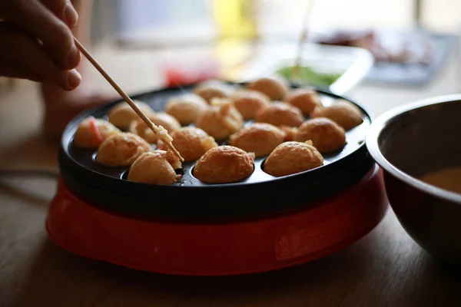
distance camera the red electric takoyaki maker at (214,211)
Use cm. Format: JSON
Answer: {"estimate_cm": 59}
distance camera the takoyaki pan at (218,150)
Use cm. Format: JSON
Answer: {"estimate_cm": 63}
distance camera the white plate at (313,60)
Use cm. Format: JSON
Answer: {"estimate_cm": 109}
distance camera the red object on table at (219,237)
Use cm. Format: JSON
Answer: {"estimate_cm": 59}
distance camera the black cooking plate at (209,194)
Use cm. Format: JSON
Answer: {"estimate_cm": 58}
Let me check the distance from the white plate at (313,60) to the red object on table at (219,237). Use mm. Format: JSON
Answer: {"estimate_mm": 544}
